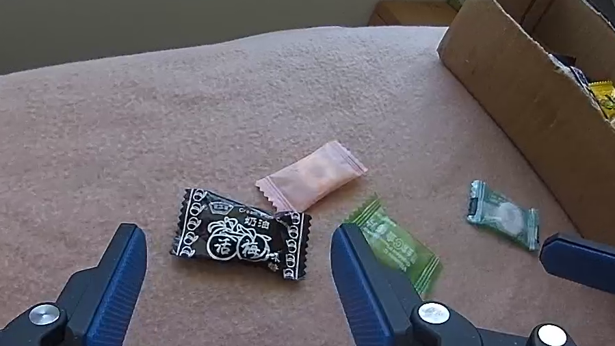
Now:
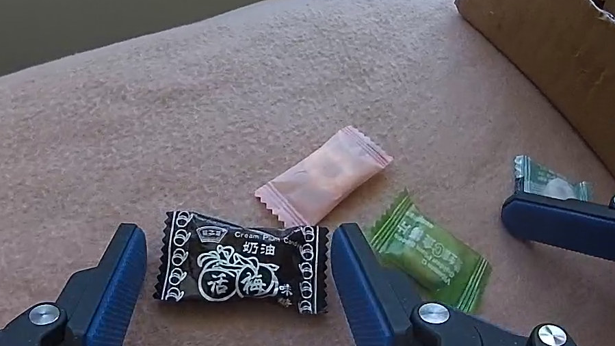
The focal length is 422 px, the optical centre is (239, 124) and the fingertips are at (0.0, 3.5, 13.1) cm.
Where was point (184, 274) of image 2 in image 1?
[196, 237]
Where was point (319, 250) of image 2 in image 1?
[302, 232]
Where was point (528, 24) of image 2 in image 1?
[495, 73]
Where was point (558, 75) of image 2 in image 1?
[517, 117]
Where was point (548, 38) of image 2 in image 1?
[510, 86]
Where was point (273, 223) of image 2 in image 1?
[268, 207]
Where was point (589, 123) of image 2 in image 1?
[542, 160]
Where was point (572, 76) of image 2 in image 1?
[529, 119]
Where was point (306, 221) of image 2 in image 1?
[294, 208]
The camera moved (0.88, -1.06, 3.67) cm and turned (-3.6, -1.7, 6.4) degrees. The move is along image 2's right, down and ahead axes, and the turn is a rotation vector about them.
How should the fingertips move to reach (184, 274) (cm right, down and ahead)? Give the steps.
Match in image 1: (196, 237)
Lens distortion: small
Corrected for the turn = (196, 237) rotated by (3.6, 1.7, -6.4) degrees = (220, 212)
Disparity in y = 212 - 274 = -62 px
Pixels from centre = 212 - 124 = 88 px
Depth = (focal length * move down - pixels from centre * move ahead) / disparity = (422 * (-1.06) - 88 * 3.67) / (-62) = (-447.32 - 322.96) / (-62) = -770.28 / (-62) = 12.4 cm
Right of the camera: about -1.7 cm
Down from the camera: about 4.7 cm
Offset = (right, down, depth) - fingertips = (-1.7, 4.7, 12.4) - (0.0, 3.5, 13.1) = (-1.7, 1.2, -0.7) cm
Would closing now pinch that exact spot? yes
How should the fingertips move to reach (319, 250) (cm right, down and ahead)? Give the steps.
Match in image 1: (302, 232)
Lens distortion: small
Corrected for the turn = (302, 232) rotated by (3.6, 1.7, -6.4) degrees = (324, 196)
Disparity in y = 196 - 250 = -54 px
Pixels from centre = 196 - 124 = 72 px
Depth = (focal length * move down - pixels from centre * move ahead) / disparity = (422 * (-1.06) - 72 * 3.67) / (-54) = (-447.32 - 264.24) / (-54) = -711.56 / (-54) = 13.2 cm
Right of the camera: about 2.6 cm
Down from the camera: about 4.1 cm
Offset = (right, down, depth) - fingertips = (2.6, 4.1, 13.2) - (0.0, 3.5, 13.1) = (2.6, 0.6, 0.1) cm
Would closing now pinch that exact spot? maybe
